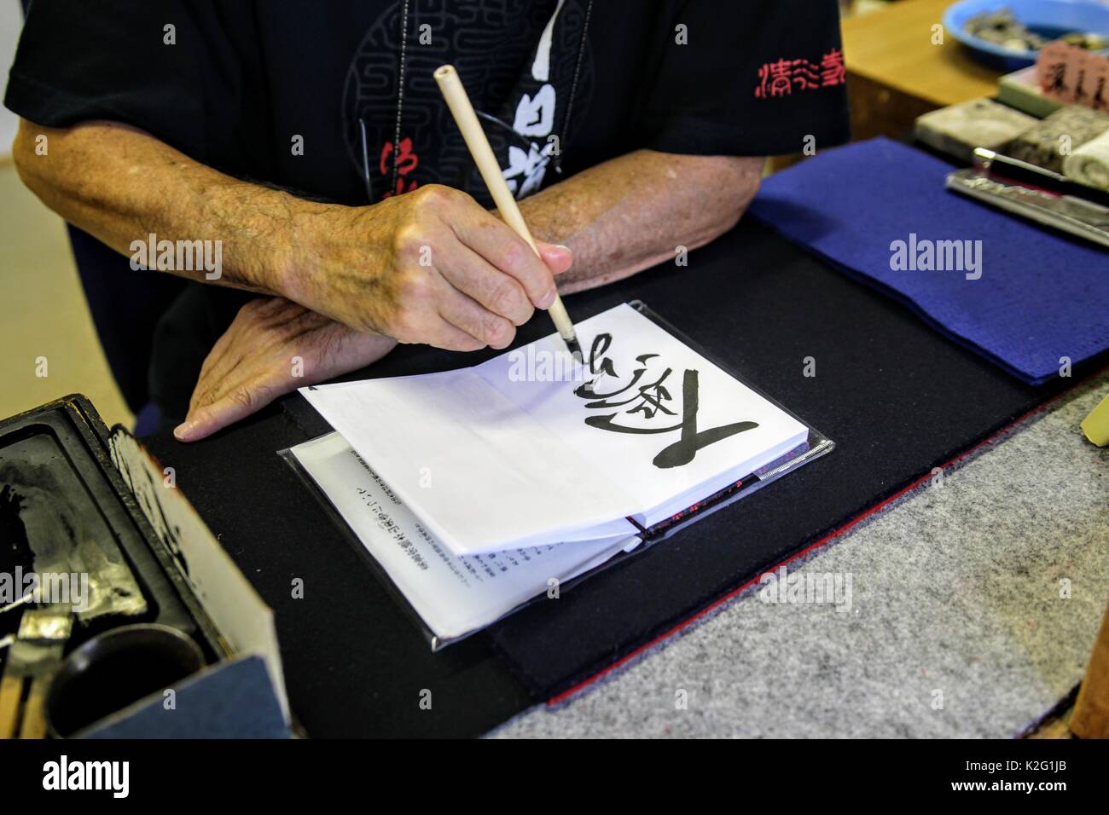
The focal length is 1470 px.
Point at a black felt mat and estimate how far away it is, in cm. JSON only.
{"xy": [655, 588], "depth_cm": 82.6}
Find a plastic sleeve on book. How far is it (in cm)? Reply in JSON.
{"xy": [646, 535], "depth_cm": 85.4}
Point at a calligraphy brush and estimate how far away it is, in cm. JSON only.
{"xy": [497, 185], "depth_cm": 92.6}
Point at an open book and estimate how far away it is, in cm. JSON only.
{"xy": [535, 464], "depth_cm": 87.1}
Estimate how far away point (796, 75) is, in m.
1.132
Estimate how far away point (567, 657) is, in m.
0.791
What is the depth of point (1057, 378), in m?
0.979
